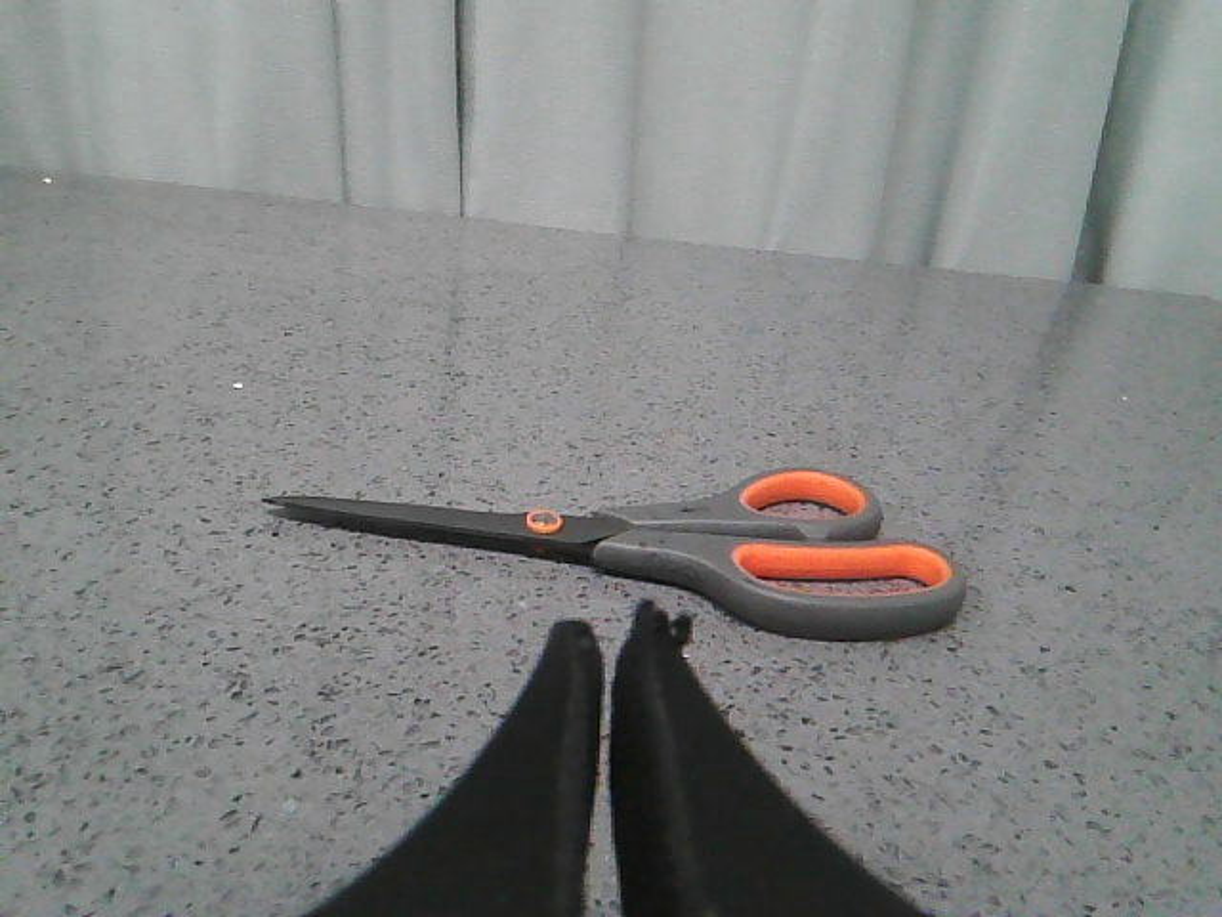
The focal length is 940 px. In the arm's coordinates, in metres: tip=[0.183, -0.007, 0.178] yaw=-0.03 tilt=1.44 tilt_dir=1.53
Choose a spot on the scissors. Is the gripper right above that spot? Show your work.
Scissors: at (783, 549)
Going straight down, the gripper lands: below the picture
Offset right in the picture ≈ 0.060 m
Offset up in the picture ≈ 0.139 m
Picture right, in the arm's axes = (cos(yaw), sin(yaw)) = (cos(-0.03), sin(-0.03)) = (1.000, -0.030)
Picture up, in the arm's axes = (-sin(yaw), cos(yaw)) = (0.030, 1.000)
Move = offset right × picture right + offset up × picture up = 0.060 × (1.000, -0.030) + 0.139 × (0.030, 1.000) = (0.064, 0.137) m
New position = tip + move = (0.183, -0.007) + (0.064, 0.137) = (0.247, 0.130) m
Length of the move = √(0.064² + 0.137²) = 0.151 m
Lined up (within 0.02 m)? 0.151 ≥ 0.02, so no
